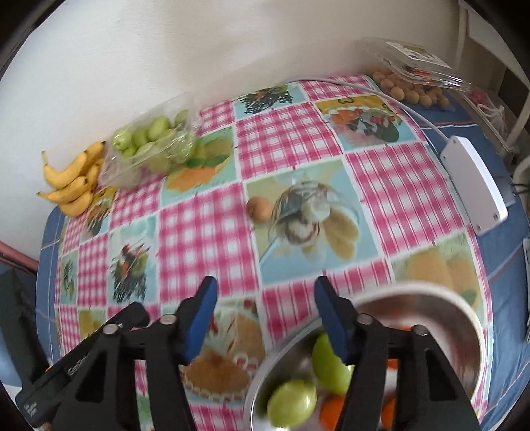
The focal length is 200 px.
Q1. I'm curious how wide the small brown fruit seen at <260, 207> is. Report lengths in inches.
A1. About 1.0 inches

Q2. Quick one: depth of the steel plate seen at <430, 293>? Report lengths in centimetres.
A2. About 11.6 centimetres

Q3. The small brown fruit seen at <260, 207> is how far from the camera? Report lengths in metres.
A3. About 0.192 metres

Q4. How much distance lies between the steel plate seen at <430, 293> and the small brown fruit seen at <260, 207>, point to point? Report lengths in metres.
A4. About 0.173 metres

